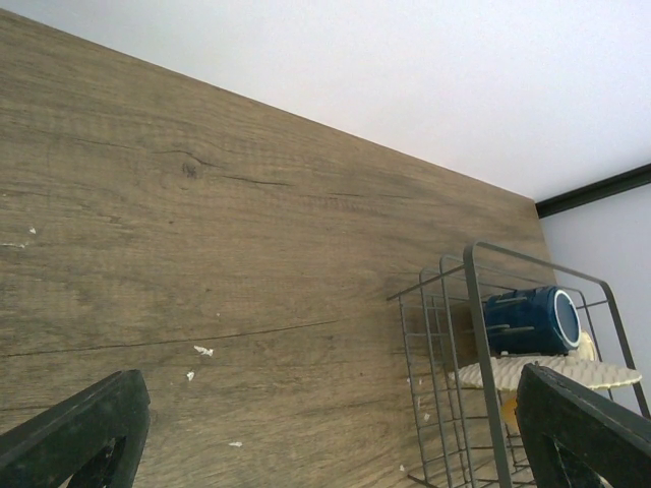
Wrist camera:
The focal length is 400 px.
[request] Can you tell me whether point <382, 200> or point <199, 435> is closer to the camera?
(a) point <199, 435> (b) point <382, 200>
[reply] a
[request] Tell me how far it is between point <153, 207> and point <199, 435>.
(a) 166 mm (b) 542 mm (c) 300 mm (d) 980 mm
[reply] a
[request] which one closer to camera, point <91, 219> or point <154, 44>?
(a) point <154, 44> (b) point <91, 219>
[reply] b
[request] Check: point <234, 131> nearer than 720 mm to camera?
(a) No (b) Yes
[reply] b
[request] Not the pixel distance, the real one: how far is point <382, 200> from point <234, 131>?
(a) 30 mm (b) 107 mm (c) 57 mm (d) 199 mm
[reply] d
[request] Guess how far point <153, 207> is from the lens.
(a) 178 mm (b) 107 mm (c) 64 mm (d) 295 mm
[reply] d
